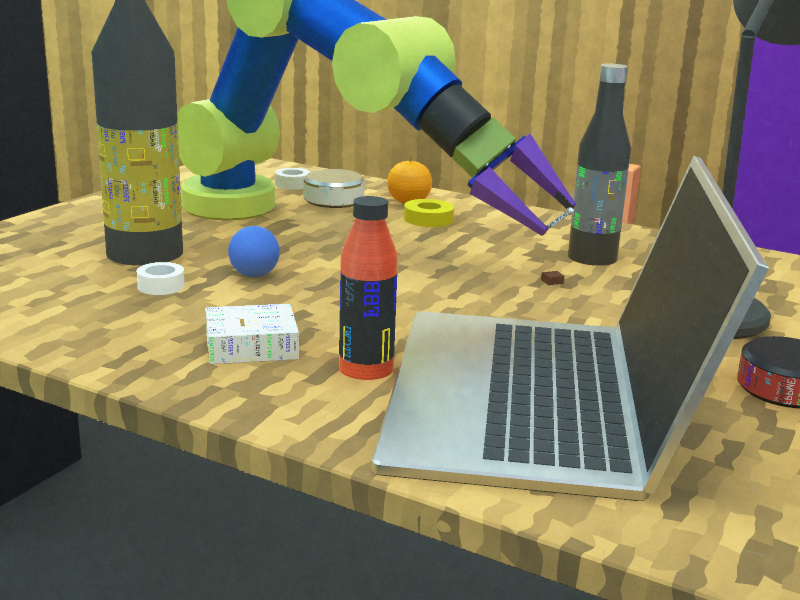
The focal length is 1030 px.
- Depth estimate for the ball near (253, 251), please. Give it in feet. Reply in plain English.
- Somewhere near 3.6ft.
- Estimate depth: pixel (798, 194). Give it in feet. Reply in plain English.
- Around 8.7ft.
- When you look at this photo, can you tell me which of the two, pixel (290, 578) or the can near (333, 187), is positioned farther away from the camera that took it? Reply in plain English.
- Pixel (290, 578) sits farther back.
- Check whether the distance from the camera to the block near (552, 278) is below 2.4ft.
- no
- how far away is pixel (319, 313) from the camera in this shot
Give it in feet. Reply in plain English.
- The depth is 3.5ft.
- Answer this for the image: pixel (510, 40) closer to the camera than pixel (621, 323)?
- no
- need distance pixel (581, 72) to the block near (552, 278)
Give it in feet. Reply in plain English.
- That's roughly 9.7ft.
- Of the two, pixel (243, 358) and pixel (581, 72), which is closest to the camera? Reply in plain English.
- Pixel (243, 358) is closest.
